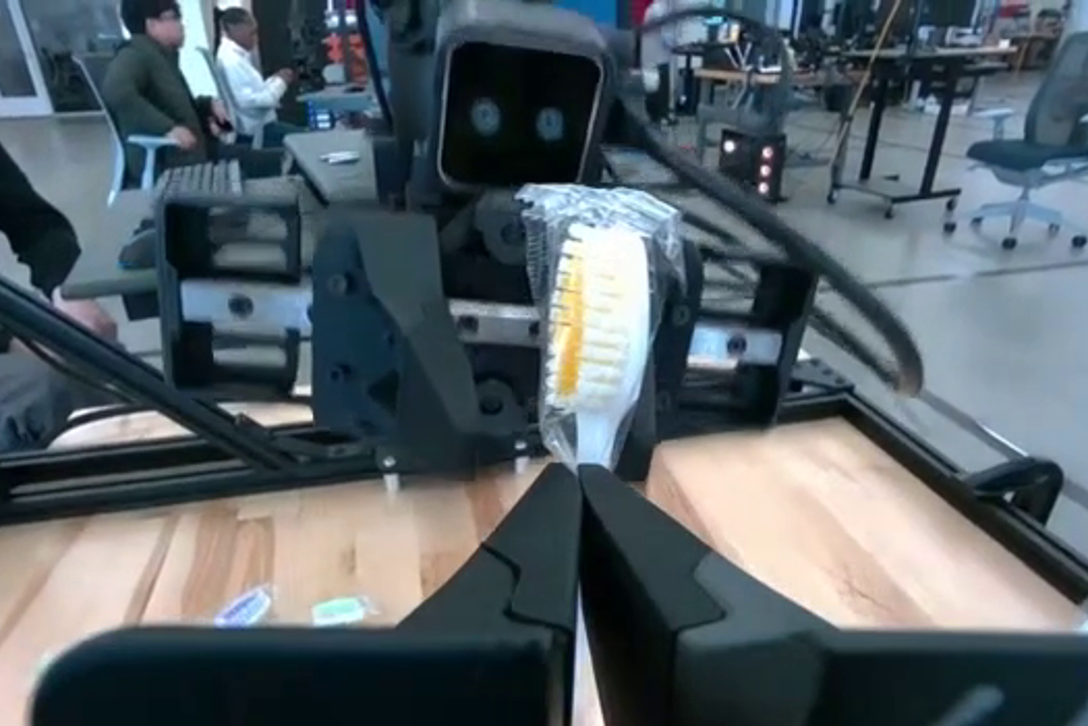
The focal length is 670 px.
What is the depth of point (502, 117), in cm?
18.9
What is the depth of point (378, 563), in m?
0.47
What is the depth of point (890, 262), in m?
3.72
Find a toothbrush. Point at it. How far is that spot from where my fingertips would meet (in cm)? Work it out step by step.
Where the fingertips would meet: at (577, 490), depth ~ 10.9 cm
Toothbrush: at (597, 355), depth ~ 11.0 cm
Forward = object depth - fingertip depth = 11.0 - 10.9 = 0.1 cm
Right of the fingertips ~ 0.3 cm
Down from the fingertips ~ -2.2 cm
Total distance = sqrt(forward**2 + right**2 + down**2) = sqrt(0.1**2 + 0.3**2 + (-2.2)**2) = 2.2 cm
